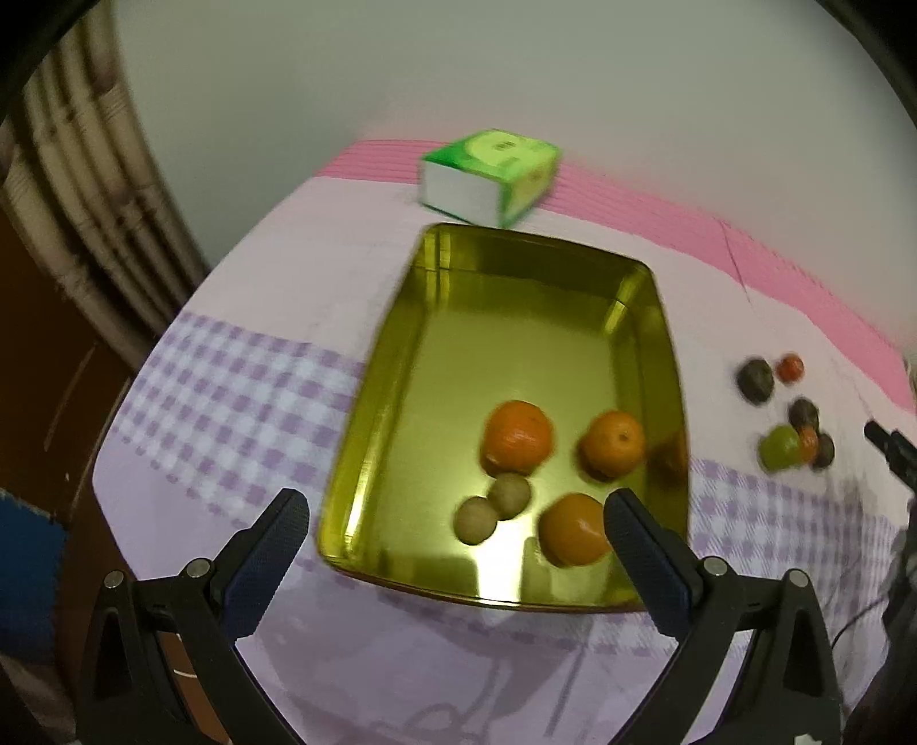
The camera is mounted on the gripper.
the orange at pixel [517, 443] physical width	3.7 cm
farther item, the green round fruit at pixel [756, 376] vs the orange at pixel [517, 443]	the green round fruit
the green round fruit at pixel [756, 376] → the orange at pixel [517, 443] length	23.0 cm
